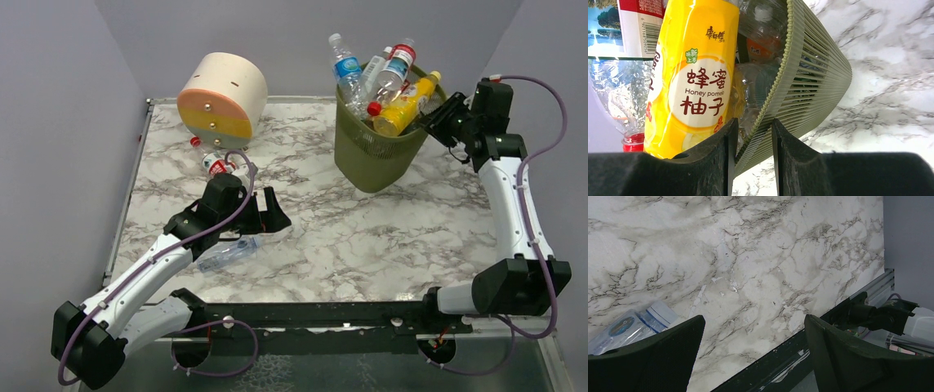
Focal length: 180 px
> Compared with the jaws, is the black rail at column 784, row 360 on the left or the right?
right
